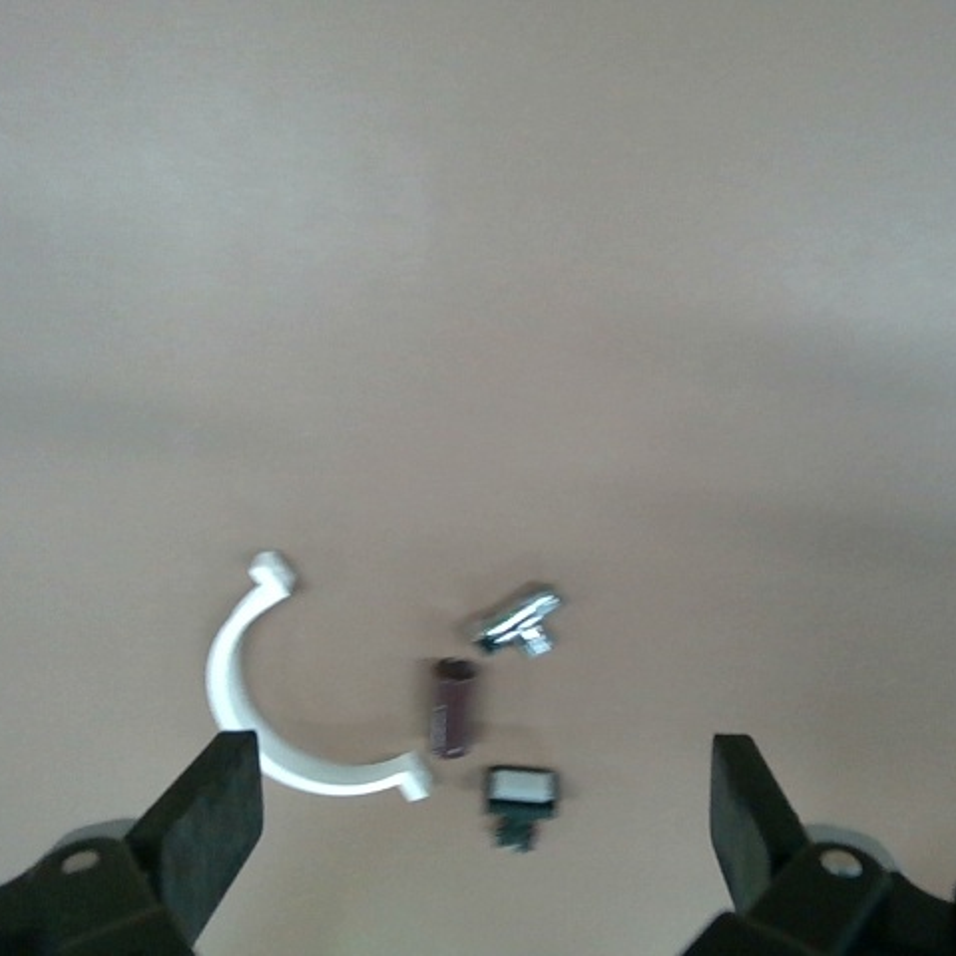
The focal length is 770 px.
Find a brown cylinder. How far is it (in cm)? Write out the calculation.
Location: (455, 676)
Edges: (448, 758), (456, 659)
Span in pixels = √((456 − 448)² + (758 − 659)²) = 99 px
Physical span ≈ 6.7 cm
Distance = focal length × physical span ÷ span in pixels = 770 × 6.7 ÷ 99 = 52.1 cm
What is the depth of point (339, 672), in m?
0.531
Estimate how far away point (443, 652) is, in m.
0.526
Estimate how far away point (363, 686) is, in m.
0.534
